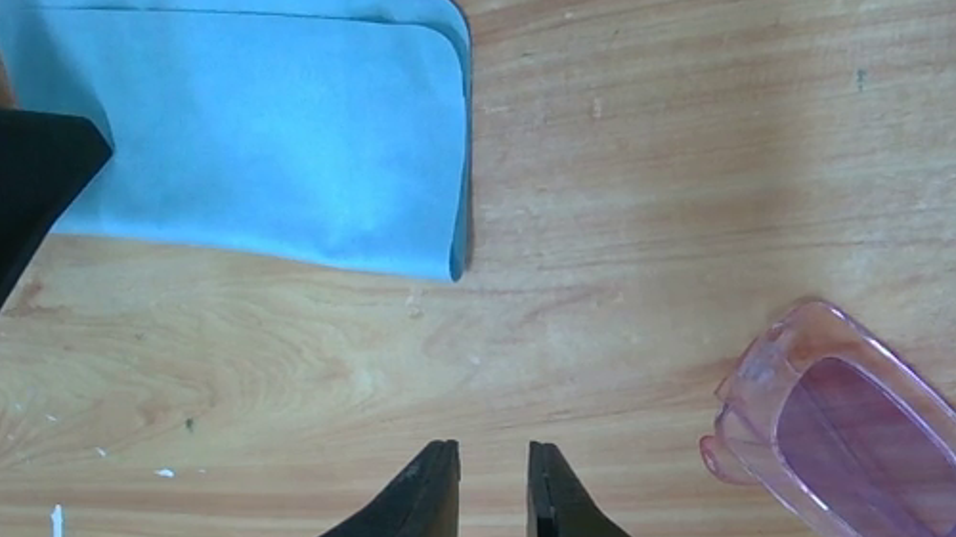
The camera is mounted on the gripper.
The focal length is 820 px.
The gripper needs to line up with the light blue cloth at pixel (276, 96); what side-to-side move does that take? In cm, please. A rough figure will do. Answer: 6 centimeters to the left
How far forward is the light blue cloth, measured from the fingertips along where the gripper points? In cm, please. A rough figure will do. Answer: Around 10 centimeters
